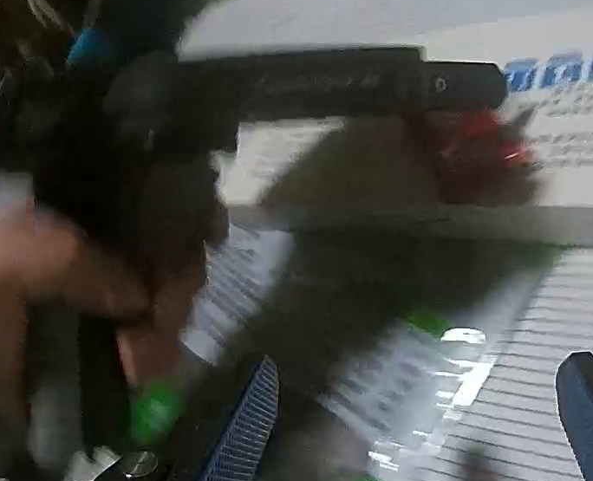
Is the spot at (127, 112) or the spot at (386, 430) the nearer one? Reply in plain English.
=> The spot at (127, 112) and the spot at (386, 430) differ in depth, and the closer of them is the spot at (127, 112).
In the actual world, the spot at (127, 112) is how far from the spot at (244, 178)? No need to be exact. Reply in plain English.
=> The estimated distance from the spot at (244, 178) to the spot at (127, 112) is 174 millimetres.
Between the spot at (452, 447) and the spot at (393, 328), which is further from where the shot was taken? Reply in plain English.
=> Of the spot at (393, 328) and the spot at (452, 447), the more distant from the viewpoint is the spot at (393, 328).
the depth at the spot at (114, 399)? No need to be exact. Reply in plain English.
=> Measured from the camera, the spot at (114, 399) is 165 millimetres away.
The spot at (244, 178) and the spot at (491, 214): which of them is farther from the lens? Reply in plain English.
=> Of the spot at (244, 178) and the spot at (491, 214), the one with the larger depth is the spot at (244, 178).
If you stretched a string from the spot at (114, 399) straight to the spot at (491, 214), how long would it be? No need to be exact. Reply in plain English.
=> Measured point to point, the spot at (114, 399) and the spot at (491, 214) are 147 millimetres apart.
